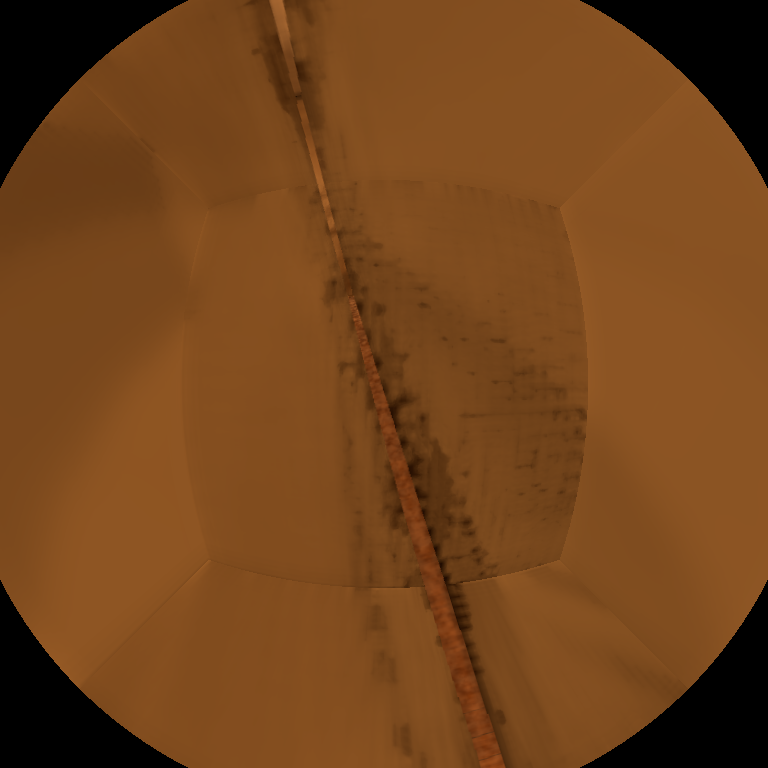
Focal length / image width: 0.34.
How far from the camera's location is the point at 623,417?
3.7cm

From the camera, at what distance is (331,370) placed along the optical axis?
22.7cm

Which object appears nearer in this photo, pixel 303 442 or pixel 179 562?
pixel 179 562

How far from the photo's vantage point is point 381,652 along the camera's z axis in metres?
0.08

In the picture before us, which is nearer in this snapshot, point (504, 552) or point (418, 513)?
point (504, 552)

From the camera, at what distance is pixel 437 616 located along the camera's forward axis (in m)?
0.69

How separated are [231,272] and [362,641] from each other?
142 mm

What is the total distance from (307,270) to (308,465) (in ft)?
0.66

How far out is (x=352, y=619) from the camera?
70 millimetres

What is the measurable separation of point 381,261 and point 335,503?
0.27 meters

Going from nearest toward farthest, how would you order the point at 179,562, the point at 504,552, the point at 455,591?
1. the point at 179,562
2. the point at 504,552
3. the point at 455,591

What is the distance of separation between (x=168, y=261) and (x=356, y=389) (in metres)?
0.43

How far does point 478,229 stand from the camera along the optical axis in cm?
7.2

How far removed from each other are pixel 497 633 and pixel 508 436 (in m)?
0.24

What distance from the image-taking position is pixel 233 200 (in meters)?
0.07

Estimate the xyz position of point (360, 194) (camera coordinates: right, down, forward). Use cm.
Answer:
(-3.0, -24.3, 27.1)

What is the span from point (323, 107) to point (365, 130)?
16.96 inches

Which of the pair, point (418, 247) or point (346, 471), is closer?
point (418, 247)

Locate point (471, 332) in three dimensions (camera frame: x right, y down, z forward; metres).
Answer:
(0.038, -0.022, 0.107)

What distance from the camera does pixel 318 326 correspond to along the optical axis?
0.712ft

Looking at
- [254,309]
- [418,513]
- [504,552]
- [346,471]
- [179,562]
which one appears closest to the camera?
[179,562]

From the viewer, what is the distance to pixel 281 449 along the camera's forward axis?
0.07m

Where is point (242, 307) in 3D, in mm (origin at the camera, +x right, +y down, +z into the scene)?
(-44, -24, 71)
